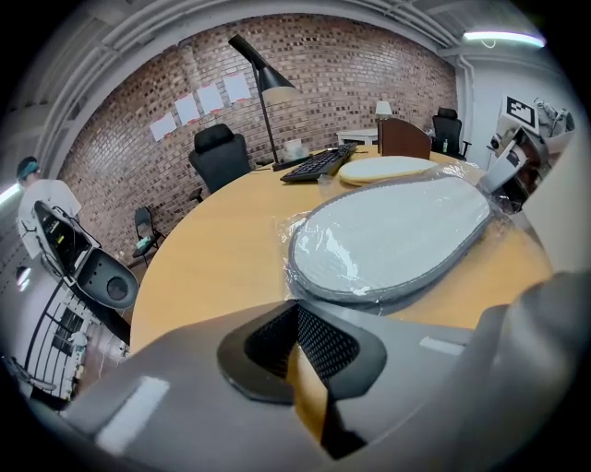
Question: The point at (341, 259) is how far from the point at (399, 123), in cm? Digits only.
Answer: 45.2

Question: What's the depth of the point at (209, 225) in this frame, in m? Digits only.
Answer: 0.288

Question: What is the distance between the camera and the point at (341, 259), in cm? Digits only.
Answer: 11.9

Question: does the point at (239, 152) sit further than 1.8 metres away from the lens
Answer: no

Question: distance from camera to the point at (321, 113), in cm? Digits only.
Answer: 128.3

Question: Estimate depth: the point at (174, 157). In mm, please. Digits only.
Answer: 1155

